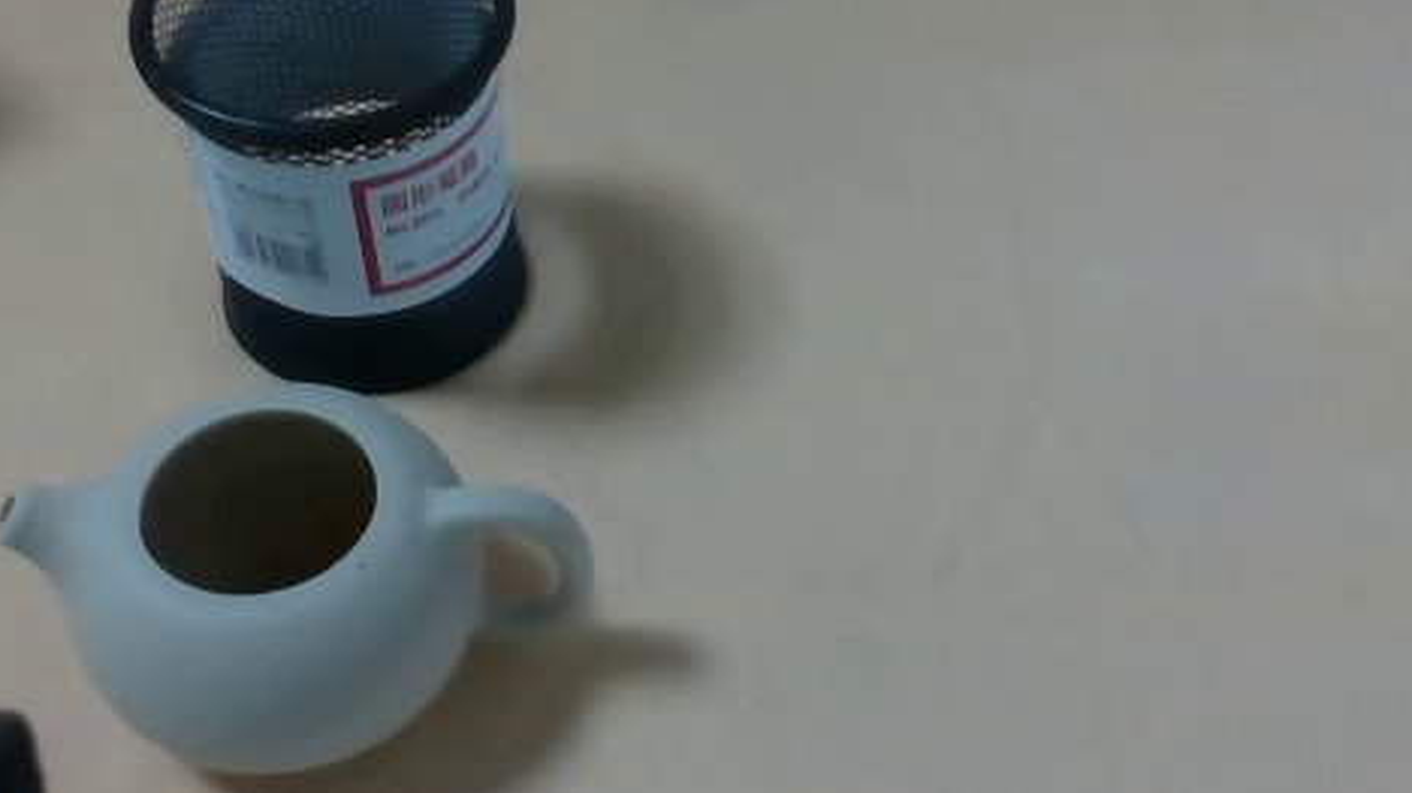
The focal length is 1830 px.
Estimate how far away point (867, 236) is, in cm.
53.3
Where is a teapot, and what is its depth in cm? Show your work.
Position in the image: (230, 655)
Edges: (99, 683), (444, 456)
Apparent size = √((444 - 99)² + (683 - 456)²) = 413 px
Actual size ≈ 8.4 cm
Depth = focal length × actual size / apparent size = 1830 × 8.4 / 413 = 37.2 cm
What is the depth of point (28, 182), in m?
0.552
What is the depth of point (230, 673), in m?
0.371
